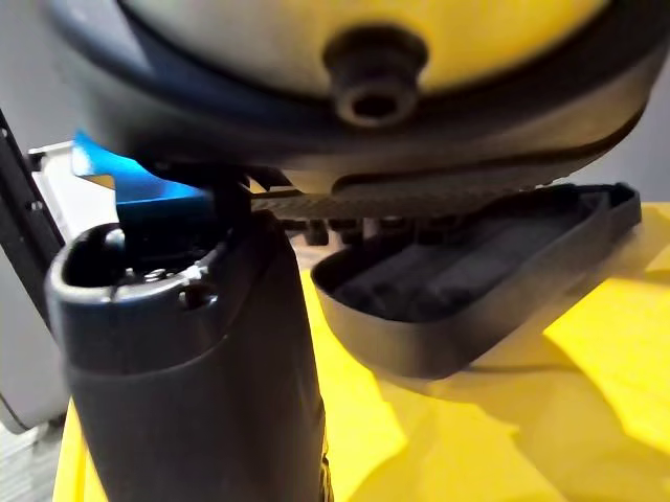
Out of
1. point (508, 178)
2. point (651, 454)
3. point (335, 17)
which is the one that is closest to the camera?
point (335, 17)

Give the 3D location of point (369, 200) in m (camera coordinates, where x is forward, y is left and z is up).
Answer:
(0.076, -0.007, 0.013)

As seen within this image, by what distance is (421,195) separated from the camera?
7.2cm

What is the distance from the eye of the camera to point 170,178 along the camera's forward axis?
5.9cm

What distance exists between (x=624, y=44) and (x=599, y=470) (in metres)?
0.17

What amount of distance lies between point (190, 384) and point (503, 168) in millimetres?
68

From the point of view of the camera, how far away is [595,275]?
230 mm

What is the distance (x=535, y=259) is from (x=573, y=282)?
0.167ft

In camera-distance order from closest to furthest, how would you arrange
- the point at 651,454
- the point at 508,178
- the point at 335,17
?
the point at 335,17
the point at 508,178
the point at 651,454

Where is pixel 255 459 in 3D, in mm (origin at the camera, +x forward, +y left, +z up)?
(61, 16, -39)

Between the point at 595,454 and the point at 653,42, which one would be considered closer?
the point at 653,42

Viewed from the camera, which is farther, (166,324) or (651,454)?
(651,454)

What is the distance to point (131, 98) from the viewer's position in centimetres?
4.6

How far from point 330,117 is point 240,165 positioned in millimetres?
20

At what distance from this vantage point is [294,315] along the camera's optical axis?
7.3 centimetres

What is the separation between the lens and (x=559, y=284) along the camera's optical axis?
21.3cm

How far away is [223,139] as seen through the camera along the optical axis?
50 millimetres

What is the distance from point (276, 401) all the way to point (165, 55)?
61 millimetres

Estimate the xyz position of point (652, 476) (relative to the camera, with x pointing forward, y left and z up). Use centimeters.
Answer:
(12.8, -13.2, -9.3)

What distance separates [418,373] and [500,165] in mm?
145

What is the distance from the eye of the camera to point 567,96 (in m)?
0.05

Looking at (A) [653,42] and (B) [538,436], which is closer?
(A) [653,42]

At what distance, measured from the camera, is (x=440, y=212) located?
0.275ft
